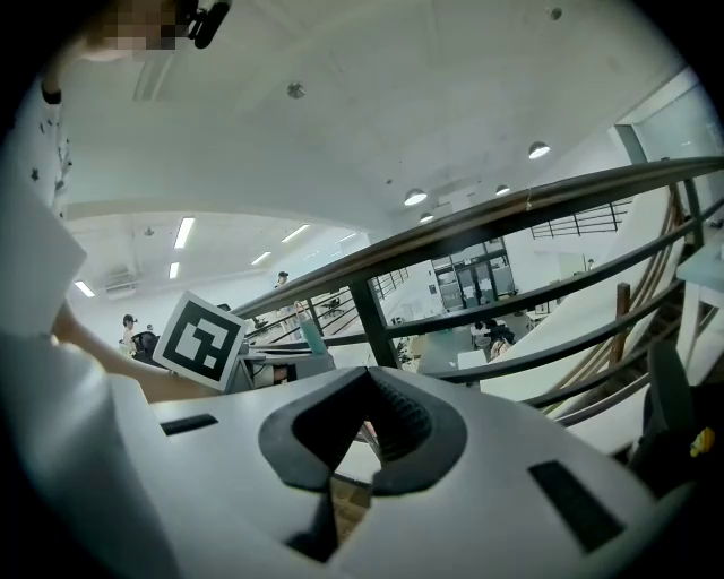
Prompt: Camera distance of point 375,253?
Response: 41.4 centimeters

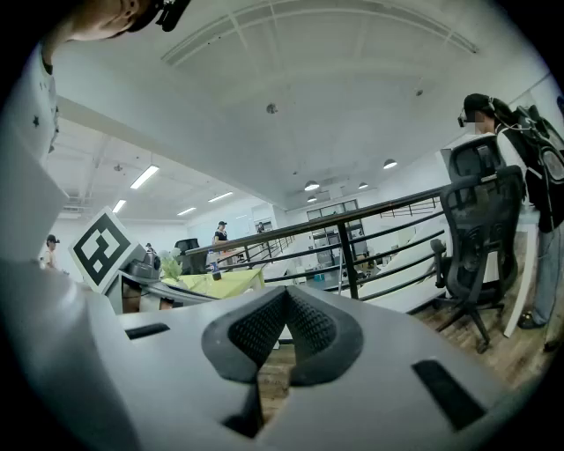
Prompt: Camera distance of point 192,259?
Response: 134.7 centimeters

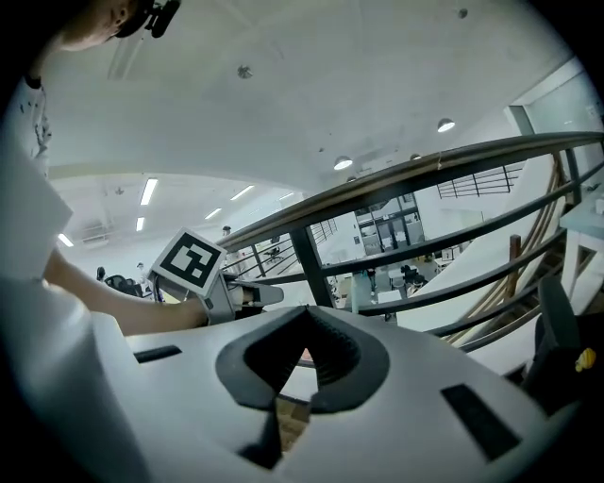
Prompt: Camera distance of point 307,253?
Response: 46.0 centimeters

